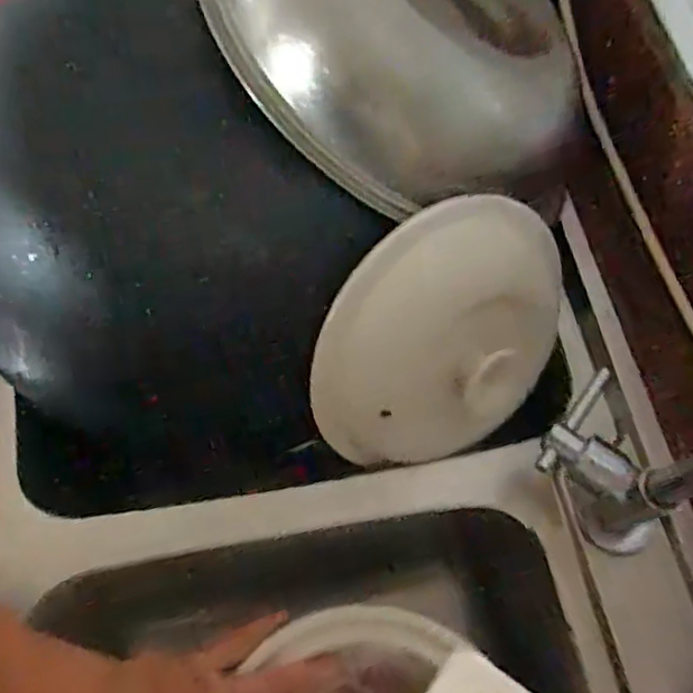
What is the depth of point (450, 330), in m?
0.36
